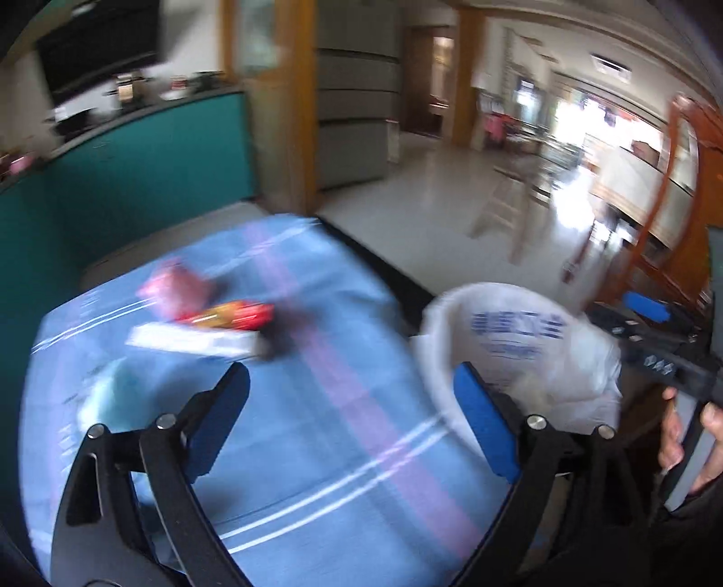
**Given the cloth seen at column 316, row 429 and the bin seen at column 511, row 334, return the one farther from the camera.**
The bin

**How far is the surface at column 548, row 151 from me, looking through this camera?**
357.9 cm

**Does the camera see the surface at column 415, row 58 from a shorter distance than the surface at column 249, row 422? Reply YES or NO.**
NO

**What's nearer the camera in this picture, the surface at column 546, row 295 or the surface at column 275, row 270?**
The surface at column 275, row 270

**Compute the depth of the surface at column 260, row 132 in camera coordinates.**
128.8 cm

